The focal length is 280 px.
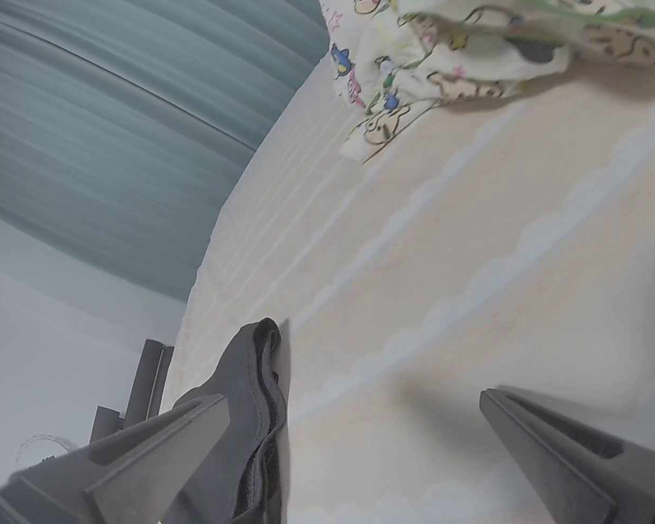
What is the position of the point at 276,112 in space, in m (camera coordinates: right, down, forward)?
(-0.294, -0.838, 1.439)

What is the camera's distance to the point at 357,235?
8.34 inches

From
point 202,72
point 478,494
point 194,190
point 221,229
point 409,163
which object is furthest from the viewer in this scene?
point 194,190

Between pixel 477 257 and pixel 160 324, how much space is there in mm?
2606

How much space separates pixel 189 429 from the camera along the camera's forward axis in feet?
0.232

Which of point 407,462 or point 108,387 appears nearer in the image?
point 407,462

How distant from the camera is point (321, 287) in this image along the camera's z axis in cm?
22.6

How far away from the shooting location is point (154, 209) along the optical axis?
1.772 m

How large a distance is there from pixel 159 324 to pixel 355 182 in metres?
2.491

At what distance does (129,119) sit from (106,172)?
0.439 meters

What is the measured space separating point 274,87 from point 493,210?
157.4cm

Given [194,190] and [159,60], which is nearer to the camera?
[159,60]

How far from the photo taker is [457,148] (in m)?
0.156

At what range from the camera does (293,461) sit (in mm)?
162

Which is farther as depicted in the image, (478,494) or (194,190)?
(194,190)

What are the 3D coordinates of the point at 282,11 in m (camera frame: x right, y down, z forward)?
(-0.242, -1.233, 1.072)

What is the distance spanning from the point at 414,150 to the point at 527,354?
161 millimetres

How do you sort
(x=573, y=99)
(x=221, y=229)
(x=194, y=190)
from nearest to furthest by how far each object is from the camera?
(x=573, y=99) → (x=221, y=229) → (x=194, y=190)

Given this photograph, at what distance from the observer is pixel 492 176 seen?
4.96 inches

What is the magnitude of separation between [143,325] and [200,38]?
2107 millimetres

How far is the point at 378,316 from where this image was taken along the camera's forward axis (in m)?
0.158

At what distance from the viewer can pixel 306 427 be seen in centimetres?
16.7

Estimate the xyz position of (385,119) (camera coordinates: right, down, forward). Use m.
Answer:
(0.049, -0.123, 0.217)
